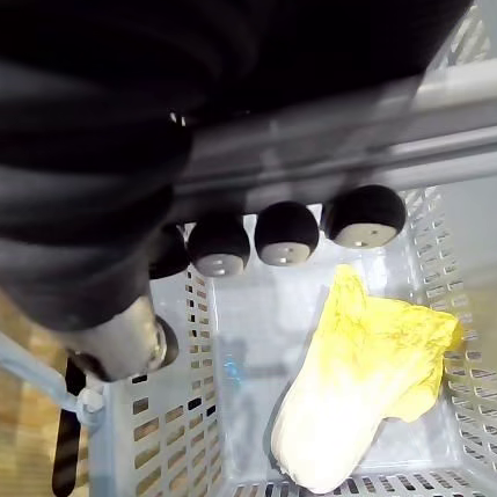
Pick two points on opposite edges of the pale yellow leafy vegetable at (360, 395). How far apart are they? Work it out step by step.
Physical size ≈ 16.3 cm
Edge pixels: (319, 493), (401, 301)
Size in the image = √((401 - 319)² + (493 - 301)²) = 209 px
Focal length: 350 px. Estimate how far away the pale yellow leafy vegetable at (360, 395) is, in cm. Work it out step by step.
Depth = focal length × physical size / size in the image = 350 × 16.3 / 209 = 27.3 cm
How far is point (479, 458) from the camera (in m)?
0.26
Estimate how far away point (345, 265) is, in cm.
29.6
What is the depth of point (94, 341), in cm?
7.7
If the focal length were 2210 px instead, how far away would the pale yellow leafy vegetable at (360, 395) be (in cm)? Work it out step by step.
Depth = focal length × physical size / size in the image = 2210 × 16.3 / 209 = 172.4 cm
